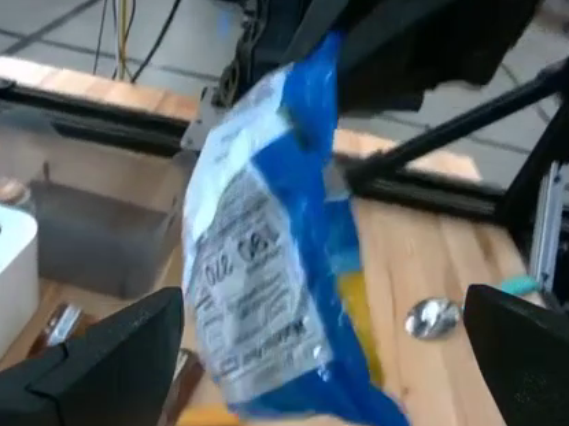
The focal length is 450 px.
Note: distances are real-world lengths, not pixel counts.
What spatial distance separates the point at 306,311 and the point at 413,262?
17.08 inches

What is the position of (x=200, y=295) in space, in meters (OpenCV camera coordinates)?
(-0.022, 0.021, 0.115)

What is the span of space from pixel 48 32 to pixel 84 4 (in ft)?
2.325

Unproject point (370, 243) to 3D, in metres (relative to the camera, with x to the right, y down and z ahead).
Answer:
(0.100, 0.035, 0.517)

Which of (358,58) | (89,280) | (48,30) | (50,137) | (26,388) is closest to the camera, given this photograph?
(26,388)

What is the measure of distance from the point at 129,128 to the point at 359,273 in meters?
0.537

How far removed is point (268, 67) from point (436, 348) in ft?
1.075

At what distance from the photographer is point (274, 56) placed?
1.531ft

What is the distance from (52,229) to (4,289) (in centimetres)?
5.9

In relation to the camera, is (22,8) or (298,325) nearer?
(298,325)

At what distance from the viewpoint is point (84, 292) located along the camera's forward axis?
0.382 metres

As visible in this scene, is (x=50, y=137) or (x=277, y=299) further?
(x=50, y=137)

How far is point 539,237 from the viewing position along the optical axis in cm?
53.5

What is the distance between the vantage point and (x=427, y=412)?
1.175ft

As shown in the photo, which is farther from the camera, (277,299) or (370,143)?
(370,143)

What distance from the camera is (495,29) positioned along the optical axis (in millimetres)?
140

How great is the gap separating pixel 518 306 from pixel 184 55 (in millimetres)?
2776

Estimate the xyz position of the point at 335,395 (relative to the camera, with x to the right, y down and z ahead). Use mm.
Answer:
(11, 39, 93)

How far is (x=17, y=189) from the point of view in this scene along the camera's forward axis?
0.379 meters

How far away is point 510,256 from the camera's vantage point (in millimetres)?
550

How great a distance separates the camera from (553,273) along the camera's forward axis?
0.521m

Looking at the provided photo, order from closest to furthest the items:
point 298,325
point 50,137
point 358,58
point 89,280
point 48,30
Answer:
point 298,325 → point 358,58 → point 89,280 → point 50,137 → point 48,30

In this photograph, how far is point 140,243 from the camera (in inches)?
13.83
